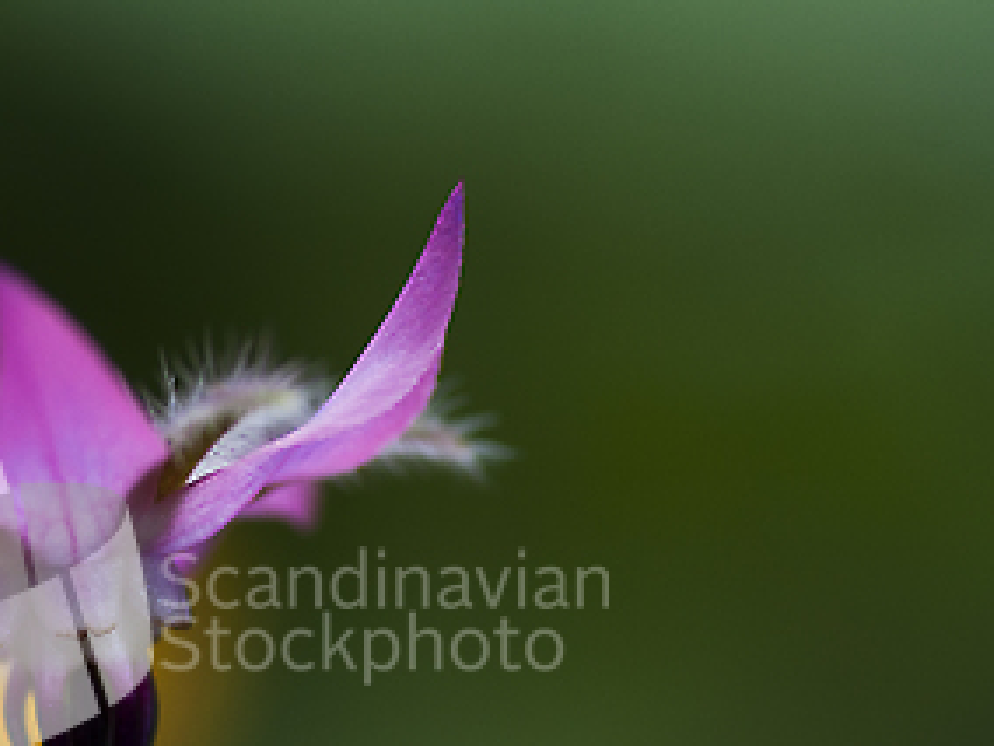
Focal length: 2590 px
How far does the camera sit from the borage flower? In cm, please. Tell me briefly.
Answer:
That's 7cm.
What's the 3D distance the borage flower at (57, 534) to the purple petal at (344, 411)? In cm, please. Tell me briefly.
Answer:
They're about 1cm apart.
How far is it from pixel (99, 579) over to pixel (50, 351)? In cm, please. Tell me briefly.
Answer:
Close to 1cm.
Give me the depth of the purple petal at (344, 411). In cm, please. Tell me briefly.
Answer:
Depth: 7cm.
